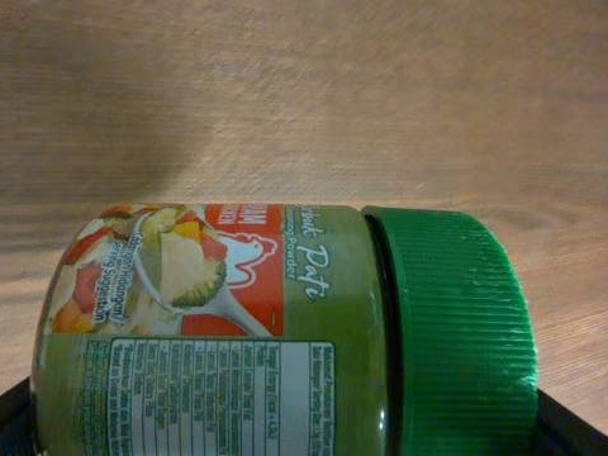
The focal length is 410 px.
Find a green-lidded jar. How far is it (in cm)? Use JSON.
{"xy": [270, 329], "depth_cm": 6.7}
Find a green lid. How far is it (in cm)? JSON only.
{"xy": [468, 347], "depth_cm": 6.8}
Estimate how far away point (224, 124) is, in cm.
17.8
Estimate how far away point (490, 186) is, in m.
0.25
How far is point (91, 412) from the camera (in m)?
0.06
